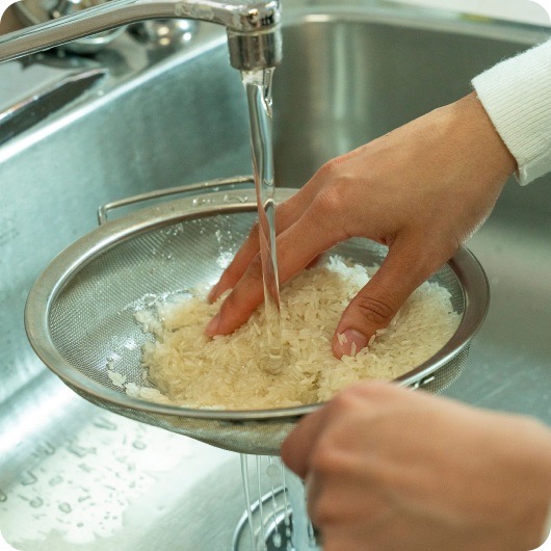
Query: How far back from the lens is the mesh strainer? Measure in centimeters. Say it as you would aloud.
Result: seventy-four centimetres
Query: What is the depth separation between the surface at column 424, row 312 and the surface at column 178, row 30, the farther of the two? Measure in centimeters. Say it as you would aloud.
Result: seventeen centimetres
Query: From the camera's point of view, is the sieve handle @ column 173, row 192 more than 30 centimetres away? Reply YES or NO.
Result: YES
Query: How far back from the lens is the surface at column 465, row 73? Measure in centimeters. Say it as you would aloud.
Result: eighty-two centimetres
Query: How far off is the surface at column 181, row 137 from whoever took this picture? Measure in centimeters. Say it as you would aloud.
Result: eighty-two centimetres
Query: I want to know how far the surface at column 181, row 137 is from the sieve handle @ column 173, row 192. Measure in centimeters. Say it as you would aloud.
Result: ten centimetres
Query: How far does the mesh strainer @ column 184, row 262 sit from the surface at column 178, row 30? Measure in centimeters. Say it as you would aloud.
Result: sixteen centimetres
